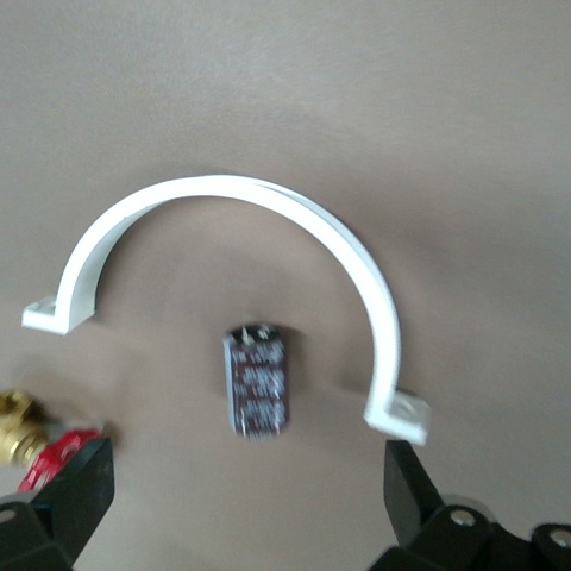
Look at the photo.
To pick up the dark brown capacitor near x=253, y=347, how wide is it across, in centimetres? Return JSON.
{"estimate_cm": 2.7}
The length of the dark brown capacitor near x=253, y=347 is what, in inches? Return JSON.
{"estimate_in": 2.1}
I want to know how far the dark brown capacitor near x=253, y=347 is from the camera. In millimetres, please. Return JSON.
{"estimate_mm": 204}
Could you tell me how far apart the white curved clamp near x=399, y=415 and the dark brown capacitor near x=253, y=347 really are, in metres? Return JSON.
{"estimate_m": 0.070}
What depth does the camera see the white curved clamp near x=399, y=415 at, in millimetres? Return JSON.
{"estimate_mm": 202}
